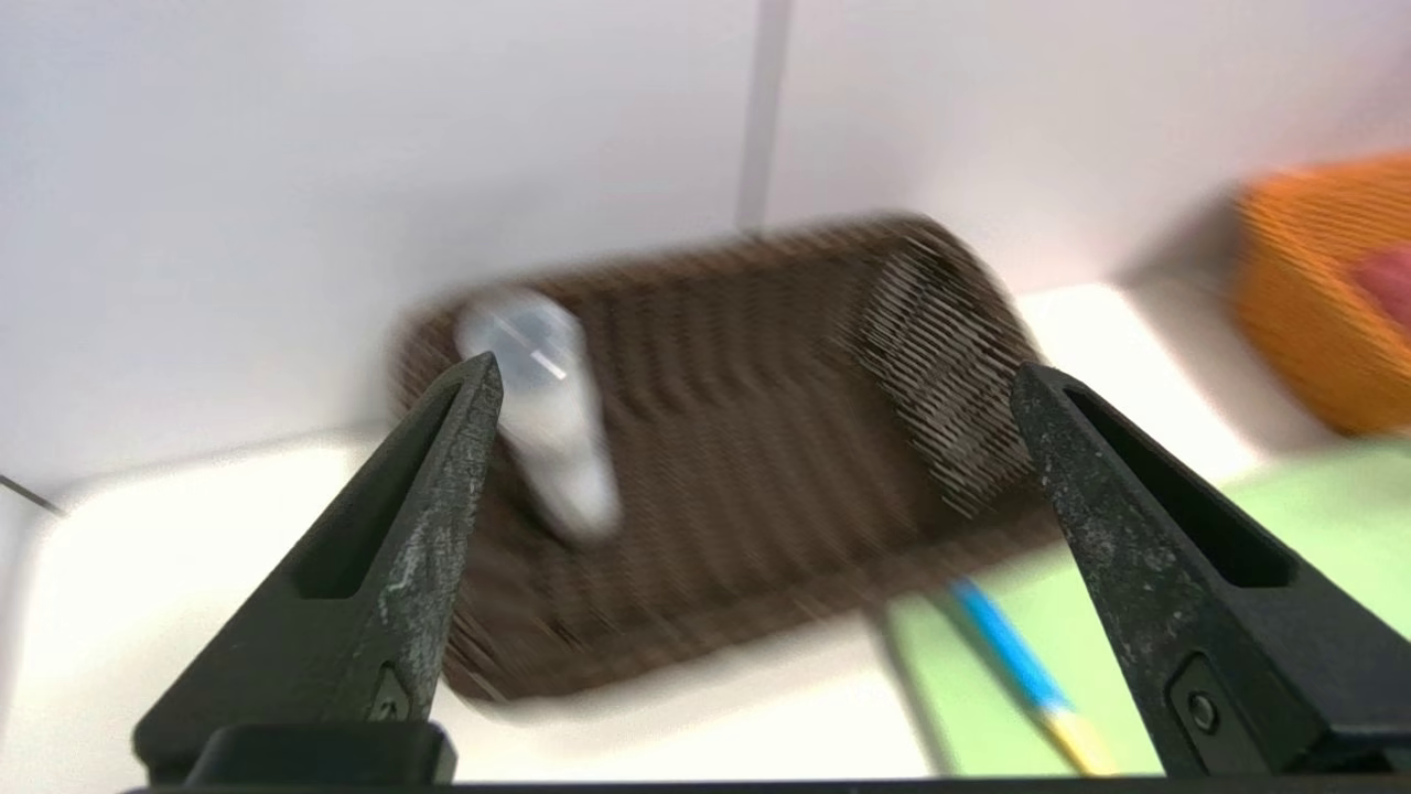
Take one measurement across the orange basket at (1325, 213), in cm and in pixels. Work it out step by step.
True size: about 16.6 cm
Edges: (1322, 168), (1322, 419)
Size in pixels = 419 - 168 = 251 px
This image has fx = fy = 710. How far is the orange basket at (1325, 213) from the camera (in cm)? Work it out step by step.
Depth = focal length * true size / size in pixels = 710 * 16.6 / 251 = 47.0 cm
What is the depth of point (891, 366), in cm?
43.3
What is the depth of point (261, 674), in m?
0.065
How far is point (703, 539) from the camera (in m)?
0.384
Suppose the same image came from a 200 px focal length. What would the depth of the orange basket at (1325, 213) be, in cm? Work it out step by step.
Depth = focal length * true size / size in pixels = 200 * 16.6 / 251 = 13.2 cm
